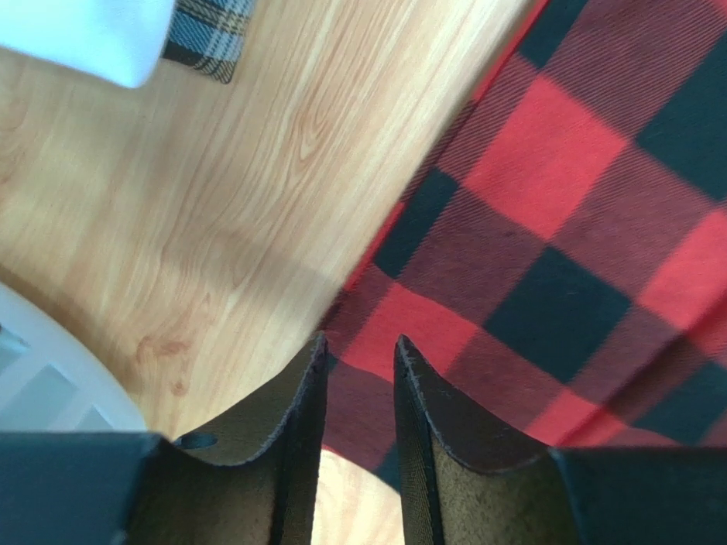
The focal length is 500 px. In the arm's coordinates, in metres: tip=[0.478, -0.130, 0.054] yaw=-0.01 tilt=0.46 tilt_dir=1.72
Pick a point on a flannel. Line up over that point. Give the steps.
Flannel: pixel (196, 25)
Spot straight below the gripper: (369, 293)
Error right in the image ≈ -0.046 m
Error up in the image ≈ 0.087 m
Image right, in the arm's axes = (cos(yaw), sin(yaw)) = (cos(-0.01), sin(-0.01)) = (1.000, -0.010)
Image up, in the arm's axes = (-sin(yaw), cos(yaw)) = (0.010, 1.000)
Move = error right × image right + error up × image up = -0.046 × (1.000, -0.010) + 0.087 × (0.010, 1.000) = (-0.045, 0.087) m
New position = tip + move = (0.478, -0.130) + (-0.045, 0.087) = (0.433, -0.043) m
Length of the move = √((-0.045)² + 0.087²) = 0.098 m
Lined up to begin with (within 0.02 m)? 0.098 ≥ 0.02, so no
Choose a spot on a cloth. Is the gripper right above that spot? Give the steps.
Cloth: pixel (605, 272)
Spot straight below the gripper: (369, 293)
Error right in the image ≈ 0.083 m
Error up in the image ≈ 0.012 m
Image right, in the arm's axes = (cos(yaw), sin(yaw)) = (cos(-0.01), sin(-0.01)) = (1.000, -0.010)
Image up, in the arm's axes = (-sin(yaw), cos(yaw)) = (0.010, 1.000)
Move = error right × image right + error up × image up = 0.083 × (1.000, -0.010) + 0.012 × (0.010, 1.000) = (0.083, 0.011) m
New position = tip + move = (0.478, -0.130) + (0.083, 0.011) = (0.561, -0.119) m
Length of the move = √(0.083² + 0.011²) = 0.084 m
Lined up (within 0.02 m)? 0.084 ≥ 0.02, so no
